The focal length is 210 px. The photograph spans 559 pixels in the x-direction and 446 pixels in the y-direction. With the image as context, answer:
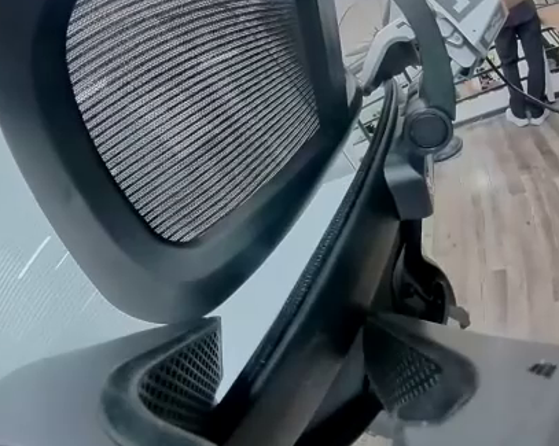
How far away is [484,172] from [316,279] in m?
1.589

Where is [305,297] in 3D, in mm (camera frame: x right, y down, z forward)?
(12, 35, 94)

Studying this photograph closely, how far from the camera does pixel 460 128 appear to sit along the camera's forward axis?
1346 mm

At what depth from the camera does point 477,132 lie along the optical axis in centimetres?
117.1

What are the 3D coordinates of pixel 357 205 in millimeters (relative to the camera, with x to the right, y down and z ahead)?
(43, -10, 109)

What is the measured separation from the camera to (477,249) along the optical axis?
0.767 meters

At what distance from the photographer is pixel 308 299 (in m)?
0.094

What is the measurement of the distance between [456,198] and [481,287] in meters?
0.623

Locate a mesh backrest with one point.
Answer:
(190,85)

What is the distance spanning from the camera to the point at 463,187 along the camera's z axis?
102.5cm

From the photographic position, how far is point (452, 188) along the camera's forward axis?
1090mm

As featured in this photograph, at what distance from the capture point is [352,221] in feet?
0.347

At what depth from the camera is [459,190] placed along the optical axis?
104.1cm
